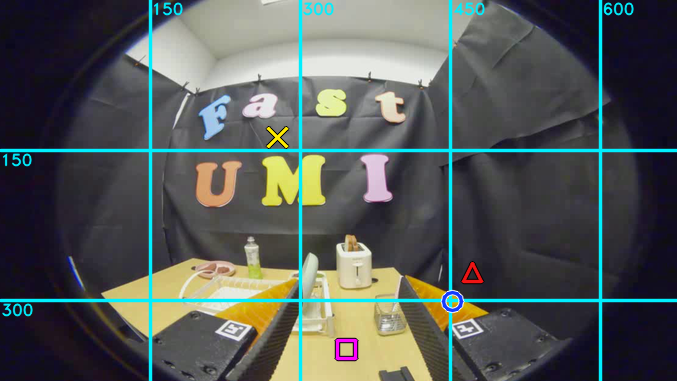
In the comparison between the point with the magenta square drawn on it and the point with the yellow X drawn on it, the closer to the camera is the point with the magenta square drawn on it.
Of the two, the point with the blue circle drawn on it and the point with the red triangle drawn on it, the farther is the point with the red triangle drawn on it.
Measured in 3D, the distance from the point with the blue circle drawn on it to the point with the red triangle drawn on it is 88.1 centimeters.
